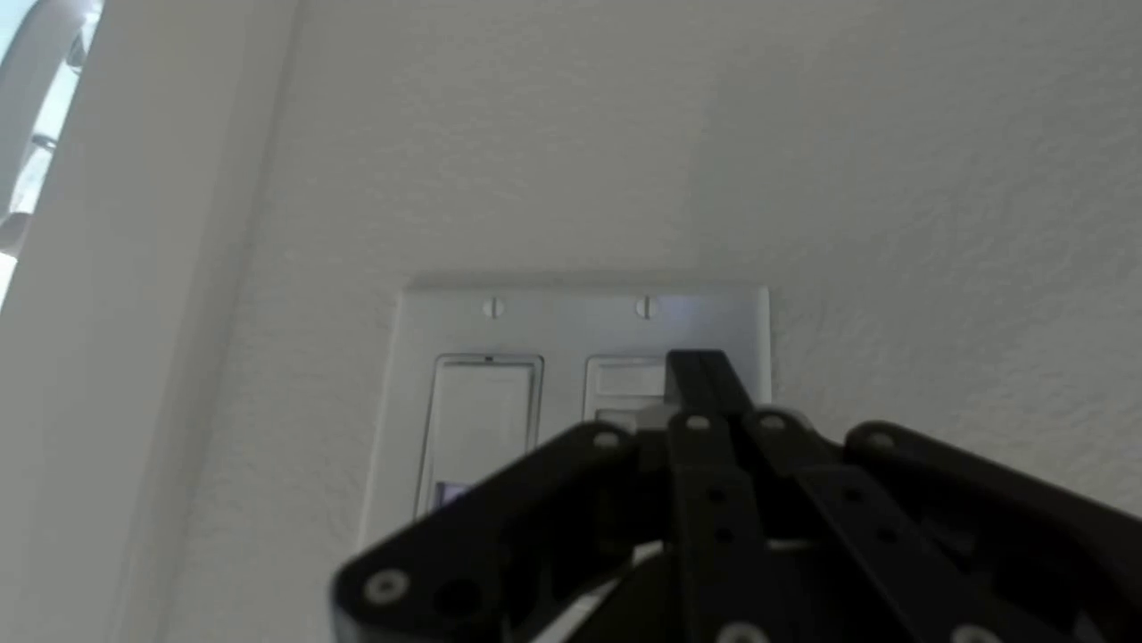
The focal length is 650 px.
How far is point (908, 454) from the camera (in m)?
0.115
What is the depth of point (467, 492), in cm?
10.5
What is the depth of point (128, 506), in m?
0.198
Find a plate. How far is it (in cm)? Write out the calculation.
Position in the image: (566, 325)
Endpoints: (377, 421), (751, 286)
Apparent size = sqrt((751 - 377)^2 + (421 - 286)^2) = 398 px
Physical size ≈ 11.7 cm
Depth = focal length * physical size / apparent size = 650 * 11.7 / 398 = 19.1 cm
